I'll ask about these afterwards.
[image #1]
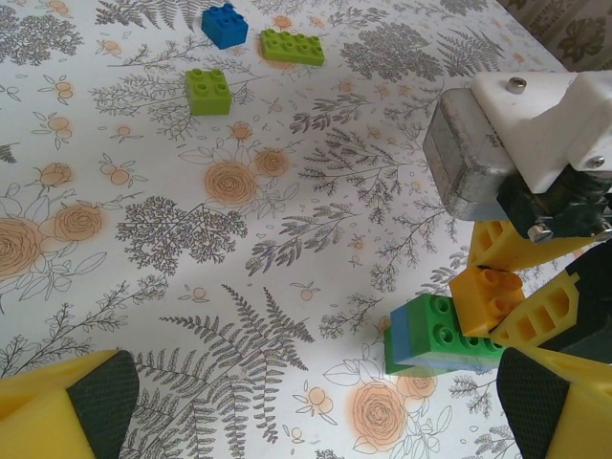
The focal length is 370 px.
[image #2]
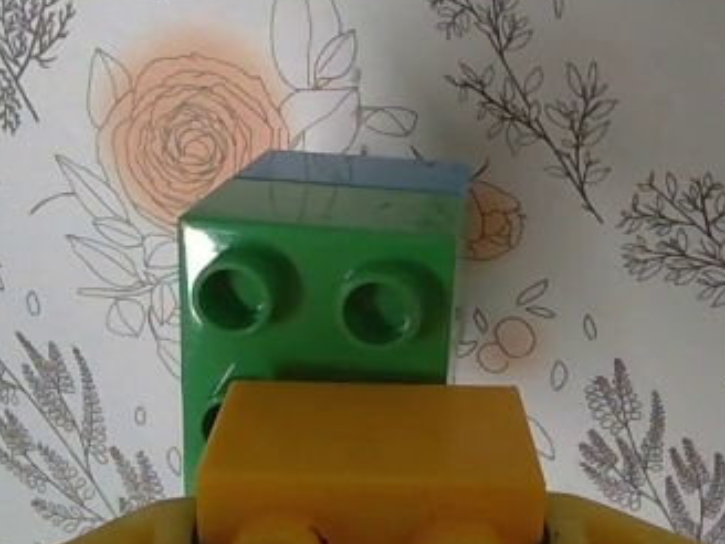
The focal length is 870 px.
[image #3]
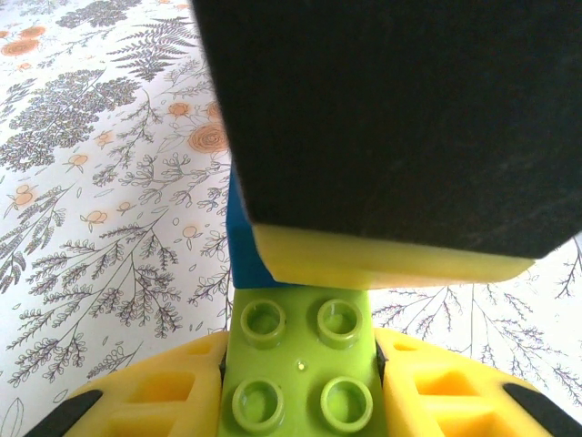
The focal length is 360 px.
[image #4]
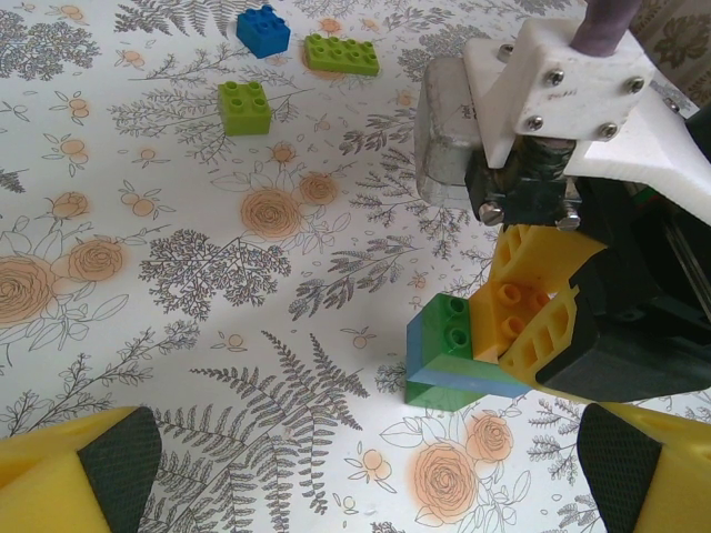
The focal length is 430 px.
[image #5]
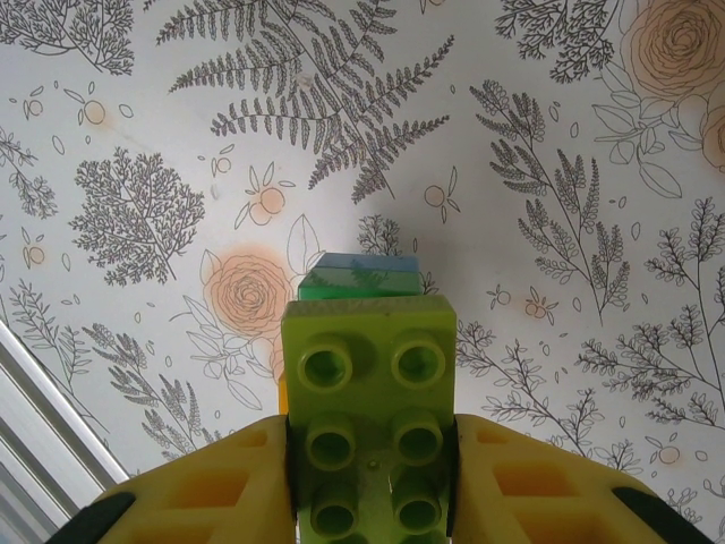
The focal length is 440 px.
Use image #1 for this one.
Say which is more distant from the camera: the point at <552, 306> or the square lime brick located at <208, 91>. The square lime brick located at <208, 91>
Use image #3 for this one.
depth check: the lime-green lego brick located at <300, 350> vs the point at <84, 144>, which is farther The point at <84, 144>
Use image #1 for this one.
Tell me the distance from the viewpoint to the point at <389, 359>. Around 10.0 in
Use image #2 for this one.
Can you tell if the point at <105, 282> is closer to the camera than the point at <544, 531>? No
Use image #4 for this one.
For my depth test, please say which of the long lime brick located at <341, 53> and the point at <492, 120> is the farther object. The long lime brick located at <341, 53>
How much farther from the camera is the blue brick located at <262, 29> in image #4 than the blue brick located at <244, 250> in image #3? 10.7 in
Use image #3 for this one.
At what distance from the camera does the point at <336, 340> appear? Around 2.8 in
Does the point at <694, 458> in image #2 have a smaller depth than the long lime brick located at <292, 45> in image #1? Yes
